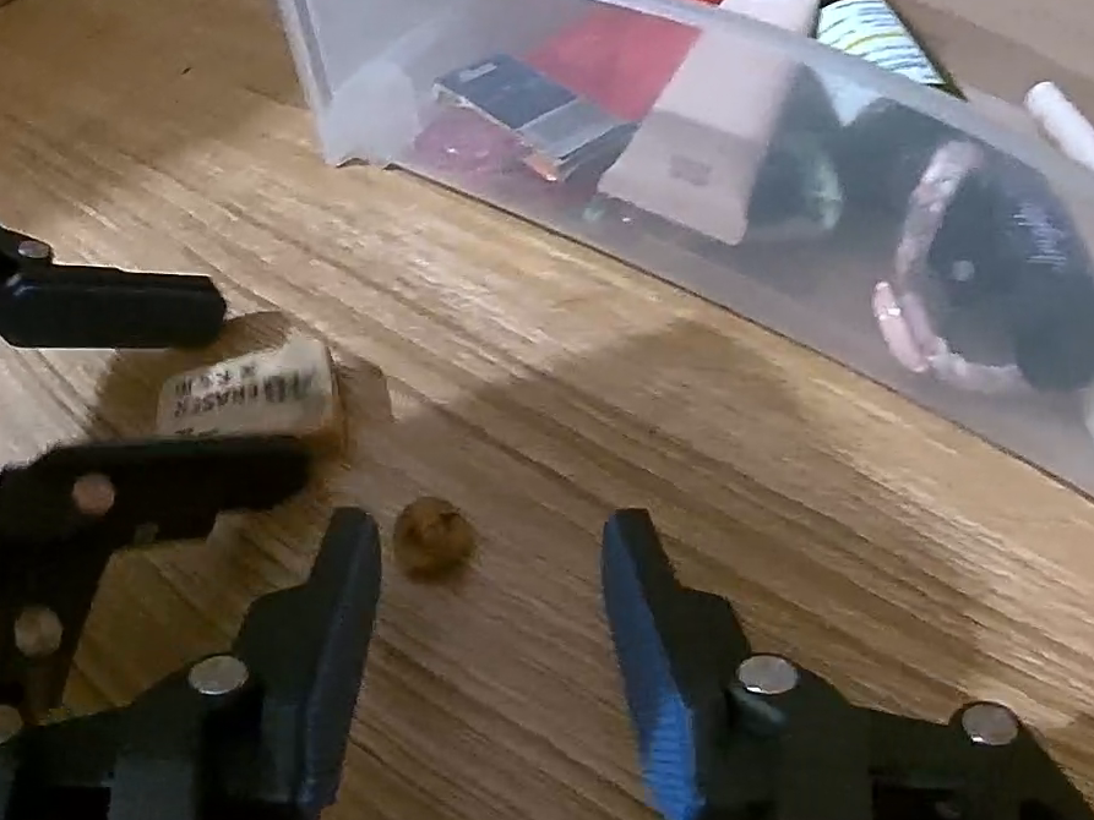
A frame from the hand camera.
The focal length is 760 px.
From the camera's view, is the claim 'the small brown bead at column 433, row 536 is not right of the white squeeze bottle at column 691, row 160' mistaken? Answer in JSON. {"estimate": "no"}
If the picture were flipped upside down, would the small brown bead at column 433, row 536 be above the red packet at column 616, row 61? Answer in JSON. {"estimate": "yes"}
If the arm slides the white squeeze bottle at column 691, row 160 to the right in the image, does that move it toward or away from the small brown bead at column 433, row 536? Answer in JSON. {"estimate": "away from"}
